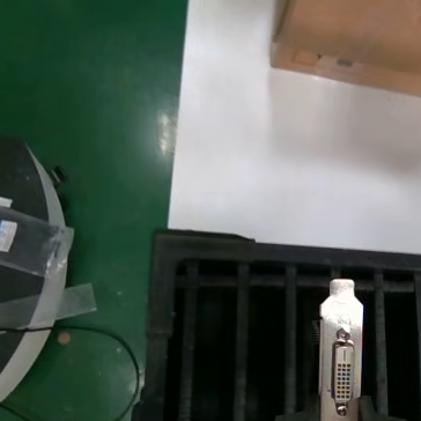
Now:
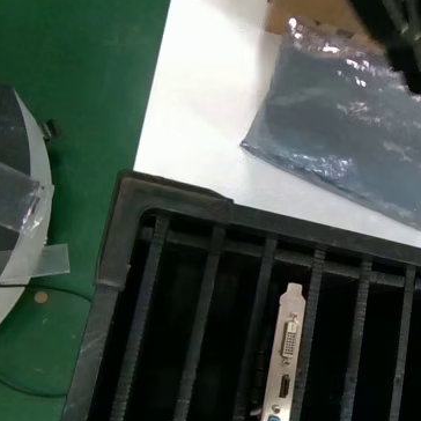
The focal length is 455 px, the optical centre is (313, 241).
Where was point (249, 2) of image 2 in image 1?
[255, 44]
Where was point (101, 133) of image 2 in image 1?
[105, 174]
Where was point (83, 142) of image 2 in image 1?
[89, 184]
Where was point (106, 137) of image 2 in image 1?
[111, 176]
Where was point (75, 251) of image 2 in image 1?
[92, 290]
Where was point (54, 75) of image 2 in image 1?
[55, 123]
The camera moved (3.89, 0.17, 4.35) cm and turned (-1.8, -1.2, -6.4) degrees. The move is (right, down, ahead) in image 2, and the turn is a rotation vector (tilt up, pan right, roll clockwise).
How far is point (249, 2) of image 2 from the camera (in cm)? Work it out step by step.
Same point in image 1: (255, 44)
Lens distortion: small
Without the rotation = (255, 44) rotated by (1.8, 1.2, 6.4) degrees = (287, 22)
Shift in x = 287 - 249 = 38 px
Pixels from centre = 287 - 313 = -26 px
Depth = (focal length · move right - pixels from centre · move ahead) / shift = (455 · 3.89 - (-26) · 4.35) / 38 = (1769.95 - (-113.1)) / 38 = 1883.05 / 38 = 49.6 cm
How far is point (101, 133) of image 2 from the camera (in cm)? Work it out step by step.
Same point in image 1: (105, 174)
Lens distortion: small
Without the rotation = (105, 174) rotated by (1.8, 1.2, 6.4) degrees = (125, 138)
Shift in x = 125 - 101 = 24 px
Pixels from centre = 125 - 313 = -188 px
Depth = (focal length · move right - pixels from centre · move ahead) / shift = (455 · 3.89 - (-188) · 4.35) / 24 = (1769.95 - (-817.8)) / 24 = 2587.75 / 24 = 107.8 cm
